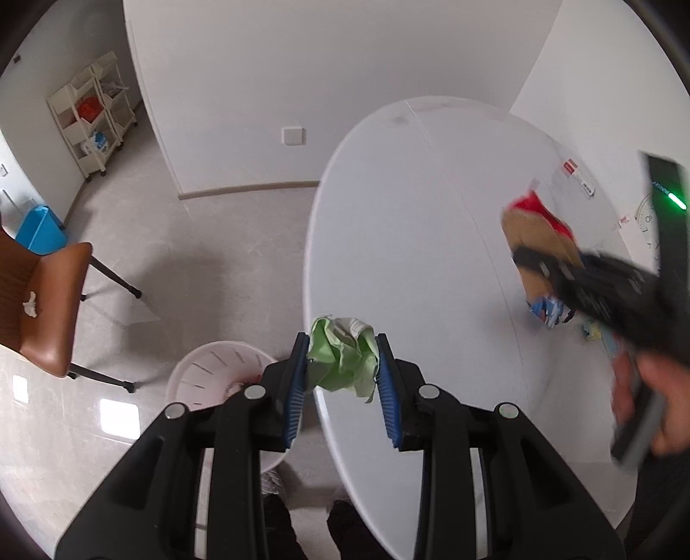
**depth from camera for the point at [316, 241]
No need to be exact. Write numbers in words.**
Twenty-nine centimetres.

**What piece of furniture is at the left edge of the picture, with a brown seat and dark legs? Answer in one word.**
chair

**What's the distance to the point at [142, 158] from the camera position? No need to be exact. Write numbers in words.**
One hundred thirty-three centimetres.

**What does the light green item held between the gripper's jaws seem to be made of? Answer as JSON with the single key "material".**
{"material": "paper"}

**I need to know which is nearer the camera, the white oval table near [410, 241] or the point at [417, 178].**
The white oval table near [410, 241].

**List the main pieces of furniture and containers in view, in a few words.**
table, chair, waste basket, storage cart, blue bin

**What's the z-distance of the point at [478, 203] from the camera? No need to be exact. Write numbers in words.**
Thirty-six centimetres.

